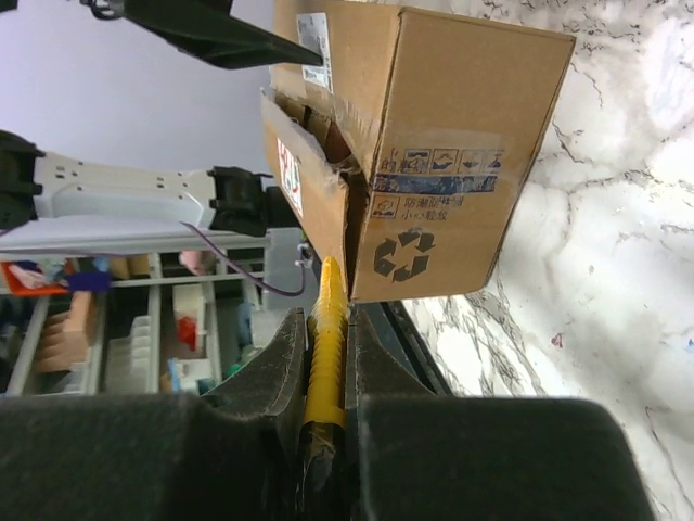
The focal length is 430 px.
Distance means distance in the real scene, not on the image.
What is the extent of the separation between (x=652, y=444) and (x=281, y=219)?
0.509 meters

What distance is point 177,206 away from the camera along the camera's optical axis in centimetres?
53.5

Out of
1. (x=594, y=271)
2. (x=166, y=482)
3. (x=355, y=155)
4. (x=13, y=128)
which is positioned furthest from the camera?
(x=13, y=128)

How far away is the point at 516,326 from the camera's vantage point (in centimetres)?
24.7

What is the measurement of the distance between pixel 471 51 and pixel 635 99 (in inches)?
2.74

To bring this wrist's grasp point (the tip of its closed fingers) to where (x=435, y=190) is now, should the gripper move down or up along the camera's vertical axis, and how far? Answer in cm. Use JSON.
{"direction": "up", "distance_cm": 5.6}

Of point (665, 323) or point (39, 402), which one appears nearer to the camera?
point (39, 402)

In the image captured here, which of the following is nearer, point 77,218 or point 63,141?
point 63,141

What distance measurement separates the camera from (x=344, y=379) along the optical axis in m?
0.106

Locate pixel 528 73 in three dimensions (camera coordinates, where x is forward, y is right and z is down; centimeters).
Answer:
(19.3, 8.2, -8.6)

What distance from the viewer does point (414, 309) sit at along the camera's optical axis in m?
0.361

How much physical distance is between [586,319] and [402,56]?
14.6 centimetres

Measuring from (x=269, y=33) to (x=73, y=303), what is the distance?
2.521 meters

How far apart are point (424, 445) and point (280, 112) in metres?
0.324

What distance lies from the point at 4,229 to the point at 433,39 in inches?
20.03

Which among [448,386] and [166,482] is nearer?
[166,482]

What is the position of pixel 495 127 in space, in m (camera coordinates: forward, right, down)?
(0.203, 0.069, -0.065)

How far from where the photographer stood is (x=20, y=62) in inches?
25.81

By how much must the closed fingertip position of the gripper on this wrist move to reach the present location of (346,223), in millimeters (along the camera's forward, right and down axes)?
(63, 4, -39)

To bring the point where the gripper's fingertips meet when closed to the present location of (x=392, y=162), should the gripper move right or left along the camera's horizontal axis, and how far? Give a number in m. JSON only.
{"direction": "right", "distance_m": 0.025}

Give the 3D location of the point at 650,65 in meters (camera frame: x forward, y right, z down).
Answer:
(0.166, 0.118, -0.078)

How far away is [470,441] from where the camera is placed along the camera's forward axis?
3.2cm

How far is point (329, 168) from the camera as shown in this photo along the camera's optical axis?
8.57 inches

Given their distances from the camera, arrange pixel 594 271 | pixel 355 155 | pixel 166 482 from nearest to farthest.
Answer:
pixel 166 482 → pixel 594 271 → pixel 355 155

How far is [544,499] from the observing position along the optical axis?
0.030 meters

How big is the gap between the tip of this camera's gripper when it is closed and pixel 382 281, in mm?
88

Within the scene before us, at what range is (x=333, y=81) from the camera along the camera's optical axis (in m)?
0.247
